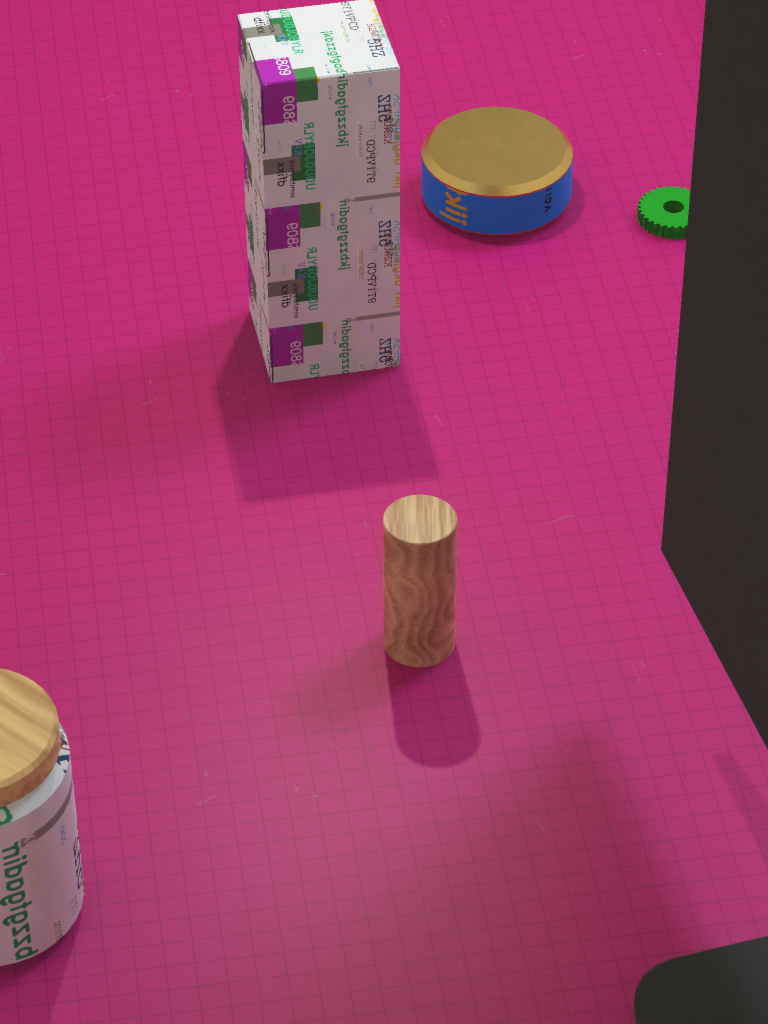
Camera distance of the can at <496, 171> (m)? 1.65 metres
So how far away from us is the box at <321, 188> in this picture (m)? 1.49 metres
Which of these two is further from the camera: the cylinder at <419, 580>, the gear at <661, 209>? the gear
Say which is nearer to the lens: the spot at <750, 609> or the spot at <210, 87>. the spot at <750, 609>
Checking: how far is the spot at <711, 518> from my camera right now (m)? 1.28 metres
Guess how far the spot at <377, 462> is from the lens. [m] 1.52 metres
